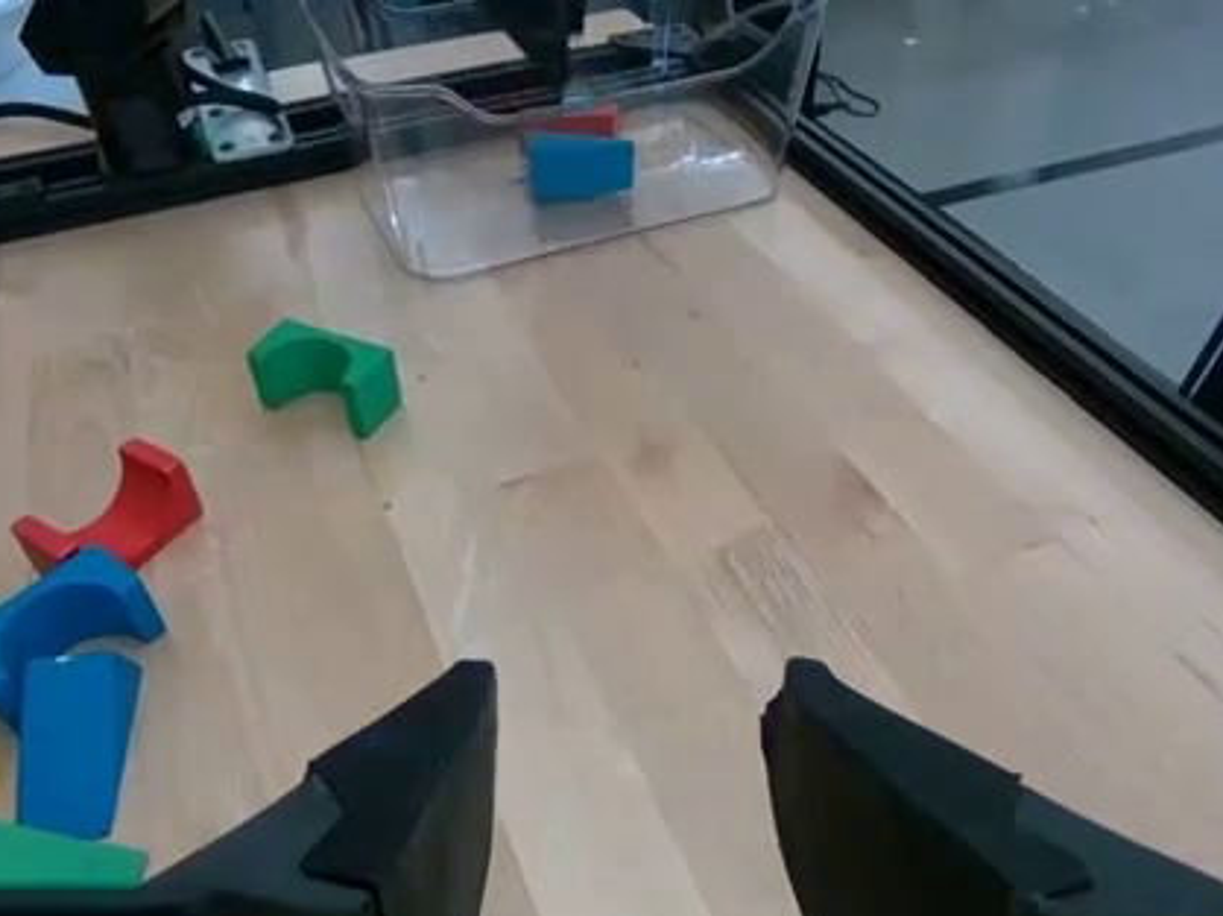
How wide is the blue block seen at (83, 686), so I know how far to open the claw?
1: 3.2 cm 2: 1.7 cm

1

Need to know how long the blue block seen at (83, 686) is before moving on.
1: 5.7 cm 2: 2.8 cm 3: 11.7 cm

1

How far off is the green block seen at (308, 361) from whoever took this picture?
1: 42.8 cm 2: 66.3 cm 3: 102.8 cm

1

